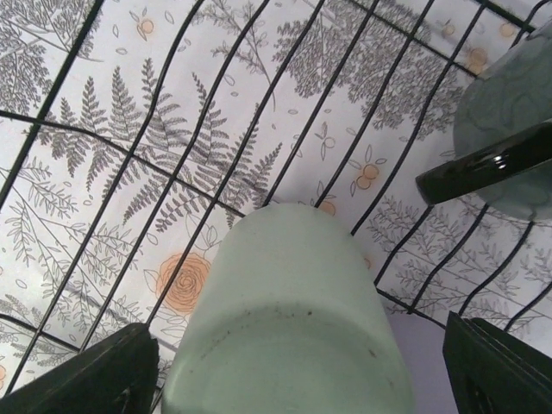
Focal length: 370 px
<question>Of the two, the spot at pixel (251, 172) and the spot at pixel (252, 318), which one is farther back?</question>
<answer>the spot at pixel (251, 172)</answer>
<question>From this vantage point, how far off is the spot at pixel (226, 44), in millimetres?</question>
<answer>about 228mm</answer>
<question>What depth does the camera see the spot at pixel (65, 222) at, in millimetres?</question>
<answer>about 242mm</answer>
